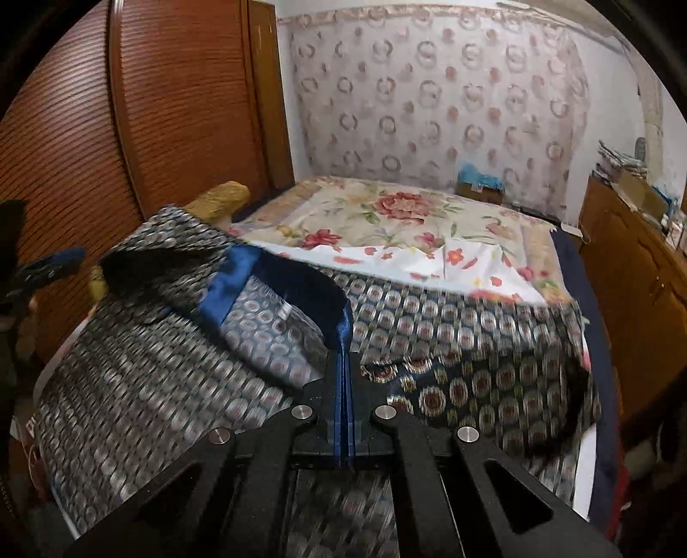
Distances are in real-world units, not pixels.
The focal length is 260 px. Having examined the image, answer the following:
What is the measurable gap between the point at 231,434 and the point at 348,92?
6.643ft

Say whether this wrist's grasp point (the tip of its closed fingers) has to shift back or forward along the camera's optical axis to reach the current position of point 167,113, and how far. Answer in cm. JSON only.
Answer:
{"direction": "forward", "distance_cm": 49.1}

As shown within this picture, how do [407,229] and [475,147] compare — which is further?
[475,147]

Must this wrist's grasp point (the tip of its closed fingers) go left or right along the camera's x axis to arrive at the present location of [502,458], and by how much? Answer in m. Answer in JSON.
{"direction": "right", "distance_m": 0.042}

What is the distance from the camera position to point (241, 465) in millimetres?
61

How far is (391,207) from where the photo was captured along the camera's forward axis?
1216mm

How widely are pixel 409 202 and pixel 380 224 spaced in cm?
32.1

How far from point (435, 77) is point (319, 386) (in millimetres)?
1877

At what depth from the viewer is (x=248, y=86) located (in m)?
0.884

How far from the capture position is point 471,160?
146.4cm

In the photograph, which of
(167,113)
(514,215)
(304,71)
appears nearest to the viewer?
(167,113)

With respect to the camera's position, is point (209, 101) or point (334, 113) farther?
point (334, 113)

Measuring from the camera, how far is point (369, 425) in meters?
0.076

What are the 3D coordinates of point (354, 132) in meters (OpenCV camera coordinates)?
(0.077, -1.139, 1.680)

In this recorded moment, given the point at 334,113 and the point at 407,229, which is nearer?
the point at 407,229

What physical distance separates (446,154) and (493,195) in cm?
41.5

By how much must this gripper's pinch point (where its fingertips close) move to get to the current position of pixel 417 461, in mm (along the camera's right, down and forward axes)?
(18, 7, -73)

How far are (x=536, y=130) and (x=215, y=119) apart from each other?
69.92 inches

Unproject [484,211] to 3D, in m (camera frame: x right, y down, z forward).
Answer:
(0.740, -0.423, 1.226)

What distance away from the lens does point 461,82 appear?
1163 millimetres

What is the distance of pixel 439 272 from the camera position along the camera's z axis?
0.814 m

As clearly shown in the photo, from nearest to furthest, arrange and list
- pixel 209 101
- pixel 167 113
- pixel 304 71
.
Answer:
pixel 167 113 < pixel 209 101 < pixel 304 71

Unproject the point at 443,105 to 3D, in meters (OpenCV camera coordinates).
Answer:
(0.636, -1.187, 1.317)

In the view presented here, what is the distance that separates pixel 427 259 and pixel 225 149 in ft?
3.028

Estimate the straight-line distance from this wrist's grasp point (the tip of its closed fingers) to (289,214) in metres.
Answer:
1.137

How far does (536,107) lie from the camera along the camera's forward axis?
1.017 meters

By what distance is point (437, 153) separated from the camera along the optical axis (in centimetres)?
153.8
